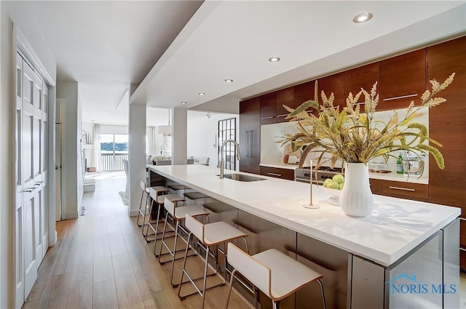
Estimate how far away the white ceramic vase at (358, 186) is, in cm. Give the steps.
Opposite edges: (356, 163), (356, 217)
Real size ≈ 28.9 cm
Size in pixels = 217 - 163 = 54 px
Focal length ≈ 230 px
Distance from the camera = focal length · real size / size in pixels = 230 · 28.9 / 54 = 123.1 cm
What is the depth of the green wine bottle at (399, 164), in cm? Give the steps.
Opposite edges: (399, 152), (399, 173)
Real size ≈ 28.0 cm
Size in pixels = 173 - 152 = 21 px
Distance from the camera = focal length · real size / size in pixels = 230 · 28.0 / 21 = 306.7 cm
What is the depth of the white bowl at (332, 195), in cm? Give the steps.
Opposite edges: (332, 188), (332, 204)
Real size ≈ 10.7 cm
Size in pixels = 204 - 188 = 16 px
Distance from the camera = focal length · real size / size in pixels = 230 · 10.7 / 16 = 153.8 cm
